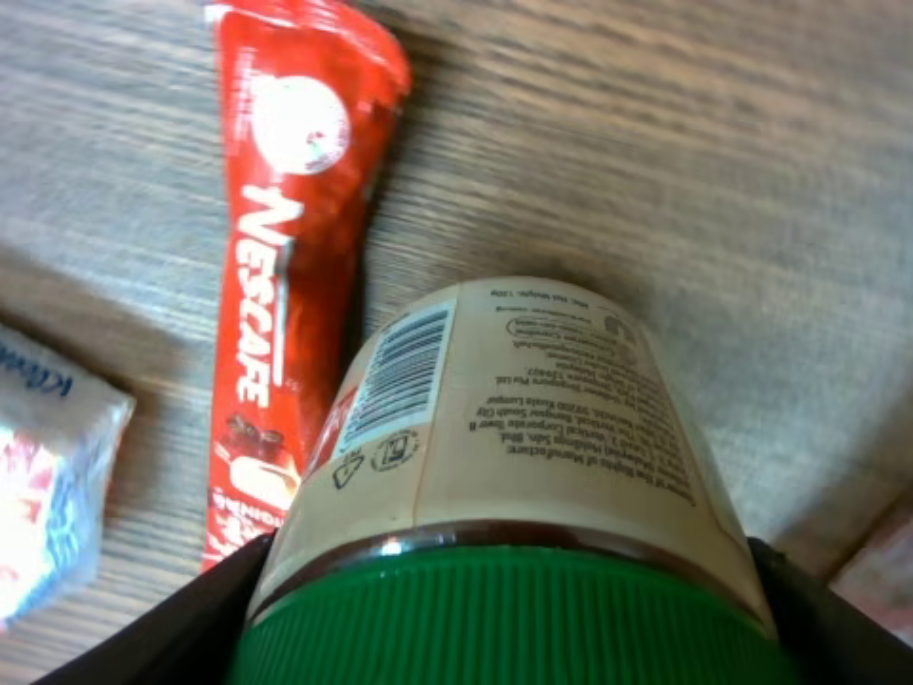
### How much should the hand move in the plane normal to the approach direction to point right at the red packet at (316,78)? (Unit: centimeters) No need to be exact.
3 cm left / 7 cm up

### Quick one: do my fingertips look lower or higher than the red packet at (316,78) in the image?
Lower

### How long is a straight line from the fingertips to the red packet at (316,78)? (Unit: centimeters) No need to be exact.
Approximately 8 cm

